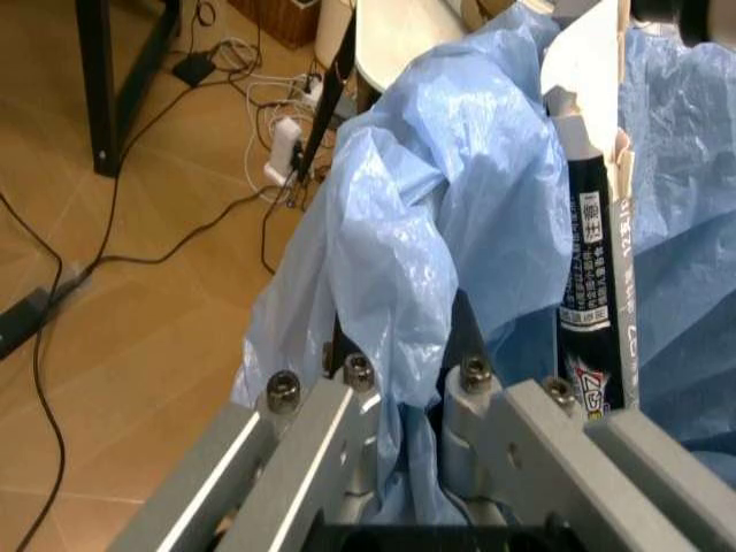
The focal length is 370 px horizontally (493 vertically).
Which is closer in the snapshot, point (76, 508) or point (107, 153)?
point (76, 508)

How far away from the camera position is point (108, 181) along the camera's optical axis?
106.9 cm

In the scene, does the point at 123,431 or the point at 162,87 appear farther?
the point at 162,87

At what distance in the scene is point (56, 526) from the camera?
0.674 m

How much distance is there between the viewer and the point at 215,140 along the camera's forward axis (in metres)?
1.317

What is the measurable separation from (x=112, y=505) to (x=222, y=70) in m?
1.280

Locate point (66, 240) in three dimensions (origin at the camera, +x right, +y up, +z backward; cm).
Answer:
(-76.4, 7.1, -93.5)

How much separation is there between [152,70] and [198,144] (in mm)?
264

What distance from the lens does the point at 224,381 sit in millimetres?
916

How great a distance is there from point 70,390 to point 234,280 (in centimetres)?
41.8

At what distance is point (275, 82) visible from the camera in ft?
5.386

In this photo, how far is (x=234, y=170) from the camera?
1283 millimetres

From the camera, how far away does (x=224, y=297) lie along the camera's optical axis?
3.389ft

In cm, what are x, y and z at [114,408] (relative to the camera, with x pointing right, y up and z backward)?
(-54.6, -21.2, -79.7)

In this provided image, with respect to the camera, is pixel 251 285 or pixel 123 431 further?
pixel 251 285

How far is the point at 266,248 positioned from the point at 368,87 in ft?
3.114

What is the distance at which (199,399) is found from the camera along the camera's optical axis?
2.870ft
